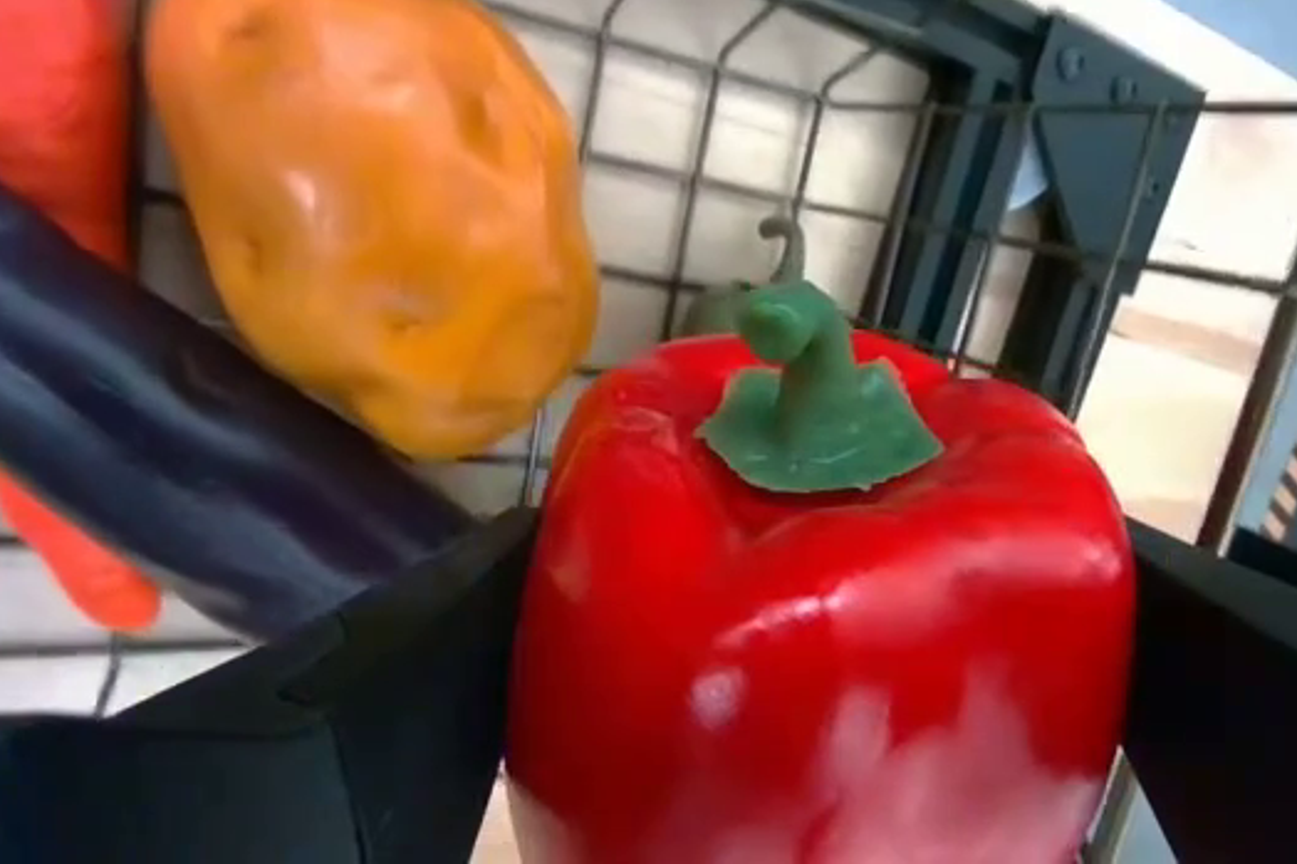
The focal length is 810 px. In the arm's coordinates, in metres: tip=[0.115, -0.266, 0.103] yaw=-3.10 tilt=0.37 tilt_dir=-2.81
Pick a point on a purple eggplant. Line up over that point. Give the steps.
Purple eggplant: pixel (184, 469)
Spot straight below the gripper: (825, 552)
Offset right in the picture ~ -0.089 m
Offset up in the picture ~ 0.004 m
Picture right, in the arm's axes = (cos(yaw), sin(yaw)) = (cos(-3.10), sin(-3.10)) = (-0.999, -0.042)
Picture up, in the arm's axes = (-sin(yaw), cos(yaw)) = (0.042, -0.999)
Move = offset right * picture right + offset up * picture up = -0.089 * (-0.999, -0.042) + 0.004 * (0.042, -0.999) = (0.089, 0.000) m
Goal = tip + move = (0.115, -0.266) + (0.089, 0.000) = (0.204, -0.266) m
Length of the move = sqrt(0.089**2 + 0.000**2) = 0.089 m
Lined up before moving (within 0.02 m)? 0.089 >= 0.02, so no
